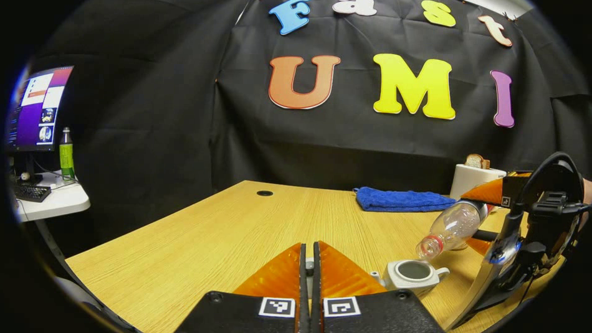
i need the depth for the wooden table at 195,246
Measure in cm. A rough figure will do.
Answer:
Its depth is about 27 centimetres.
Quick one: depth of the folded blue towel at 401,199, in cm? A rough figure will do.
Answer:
About 52 centimetres.
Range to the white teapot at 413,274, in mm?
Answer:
Close to 154 millimetres.
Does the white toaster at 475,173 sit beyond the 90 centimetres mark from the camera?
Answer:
no
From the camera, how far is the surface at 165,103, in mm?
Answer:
Depth: 622 millimetres.
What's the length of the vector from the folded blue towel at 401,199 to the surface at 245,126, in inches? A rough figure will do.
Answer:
About 27 inches apart.
